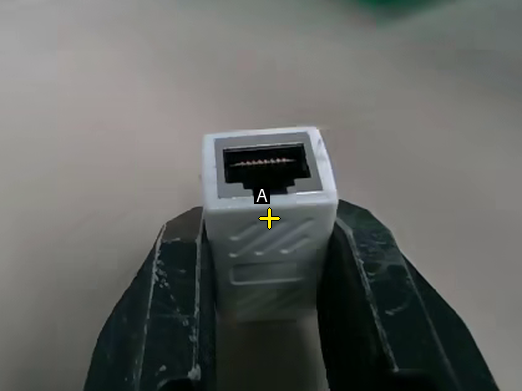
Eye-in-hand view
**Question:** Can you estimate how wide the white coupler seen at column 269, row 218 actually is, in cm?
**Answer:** 2.0 centimetres or so.

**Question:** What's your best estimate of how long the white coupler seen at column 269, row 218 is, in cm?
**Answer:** Approximately 3.4 centimetres.

